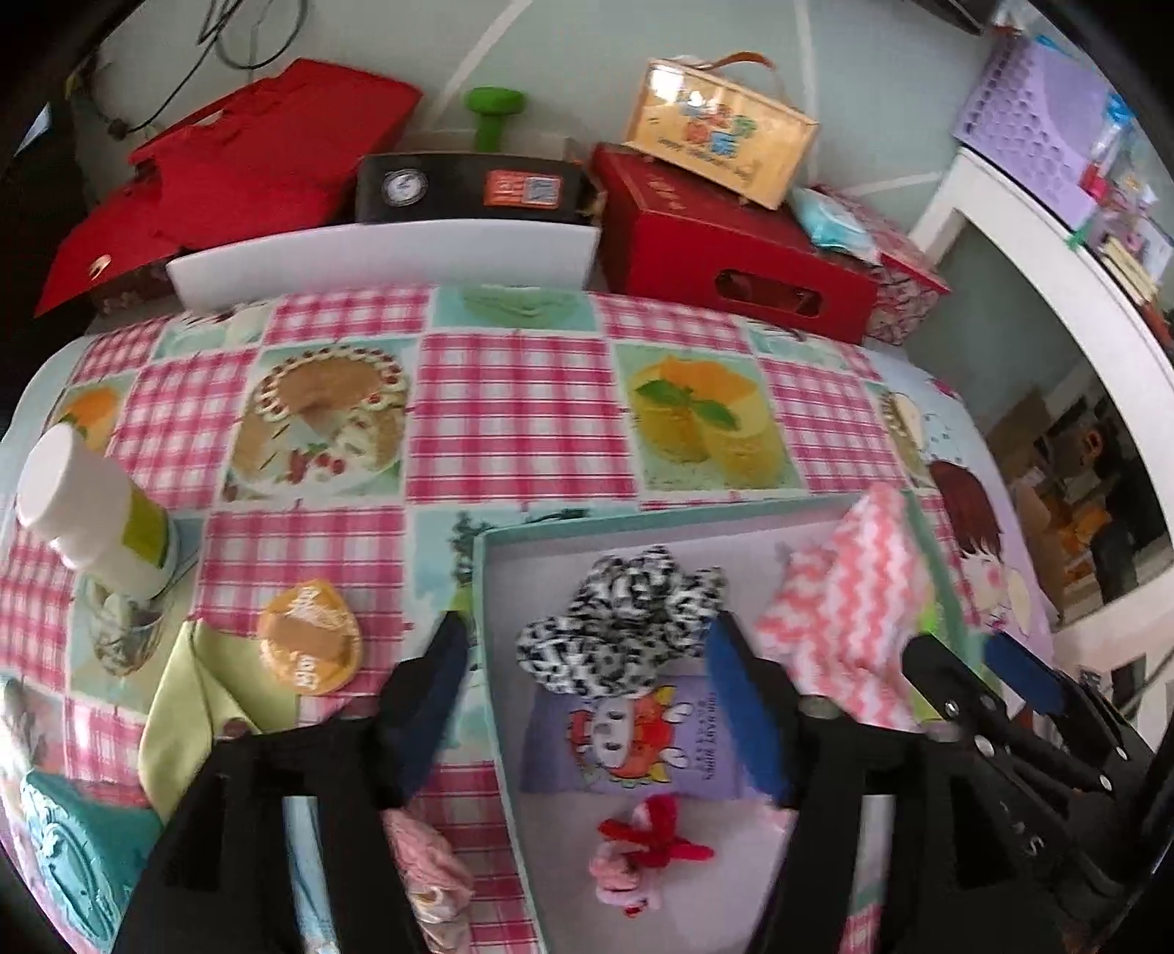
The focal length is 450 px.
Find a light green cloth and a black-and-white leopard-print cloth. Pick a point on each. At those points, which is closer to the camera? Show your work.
Light green cloth: at (218, 680), depth ≈ 14.7 cm
Black-and-white leopard-print cloth: at (637, 614), depth ≈ 18.1 cm
Comparison: 14.7 < 18.1
Answer: light green cloth
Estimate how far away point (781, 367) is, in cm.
32.7
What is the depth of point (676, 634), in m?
0.174
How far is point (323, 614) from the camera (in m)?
0.167
